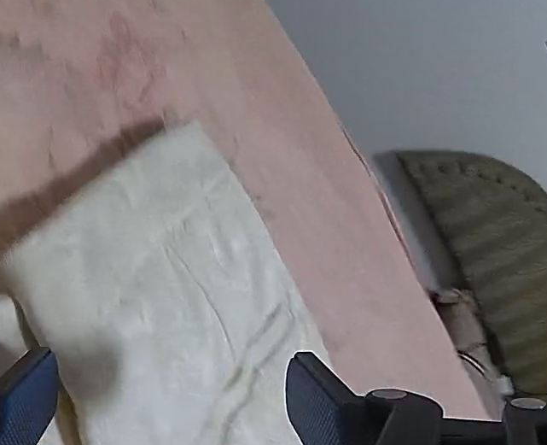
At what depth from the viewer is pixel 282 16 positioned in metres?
1.687

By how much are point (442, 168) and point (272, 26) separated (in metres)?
1.023

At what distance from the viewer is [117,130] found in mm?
313

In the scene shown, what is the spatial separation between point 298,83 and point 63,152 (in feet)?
1.655

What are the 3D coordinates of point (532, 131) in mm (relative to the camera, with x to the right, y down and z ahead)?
(715, -244, 1649)

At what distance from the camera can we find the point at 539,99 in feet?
5.337

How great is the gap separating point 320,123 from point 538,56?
112.7cm

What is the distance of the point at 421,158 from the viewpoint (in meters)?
1.688

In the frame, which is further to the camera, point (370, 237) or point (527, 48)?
point (527, 48)

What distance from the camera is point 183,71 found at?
1.398ft

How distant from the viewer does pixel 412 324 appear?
738mm

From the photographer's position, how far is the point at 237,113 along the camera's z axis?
492mm

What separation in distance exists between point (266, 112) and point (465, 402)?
531 millimetres

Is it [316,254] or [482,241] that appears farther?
[482,241]

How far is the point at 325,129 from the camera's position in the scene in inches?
29.82

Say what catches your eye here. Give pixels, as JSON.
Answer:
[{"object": "pants", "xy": [175, 289]}]

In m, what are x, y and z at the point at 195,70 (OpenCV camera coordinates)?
(-0.054, -0.108, 0.447)
